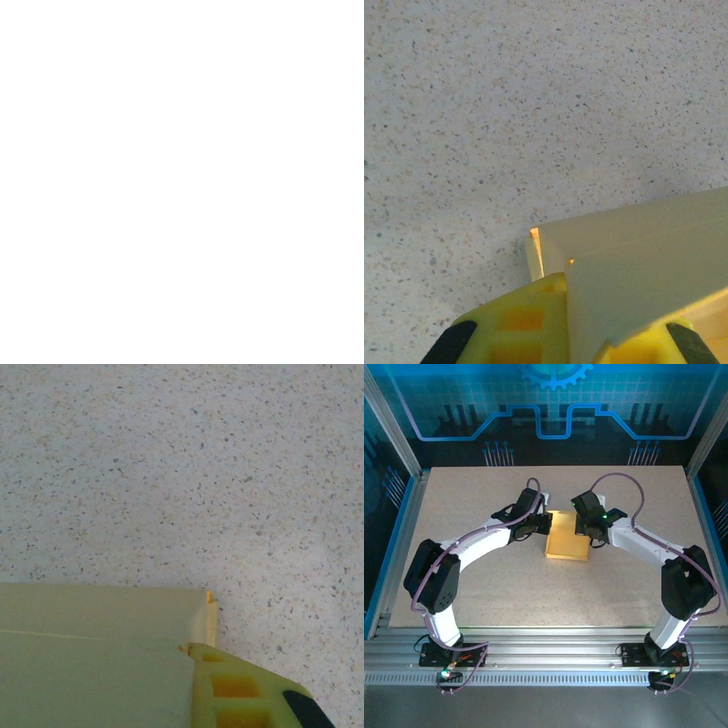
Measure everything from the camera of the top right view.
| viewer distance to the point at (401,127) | 22.3 centimeters |
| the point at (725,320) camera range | 21.5 centimeters |
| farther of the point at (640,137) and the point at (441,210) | the point at (640,137) |
